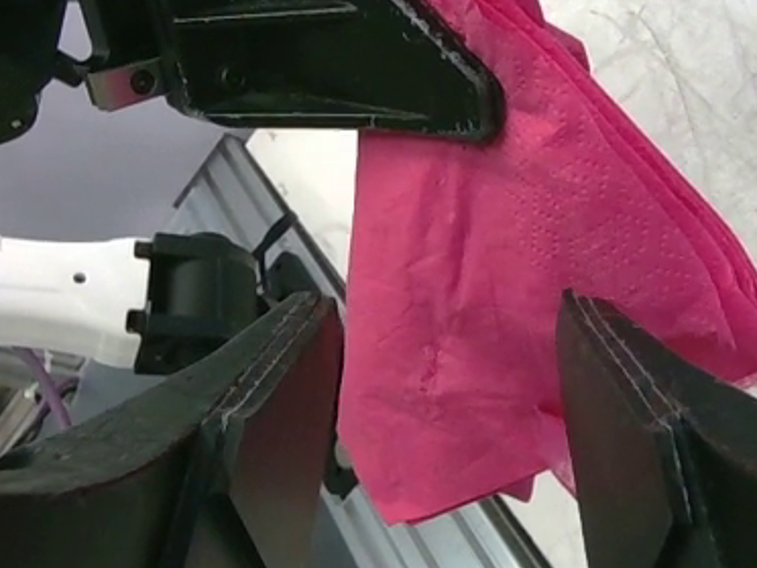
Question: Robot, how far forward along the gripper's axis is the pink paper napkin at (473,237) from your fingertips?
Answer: It's 0.018 m.

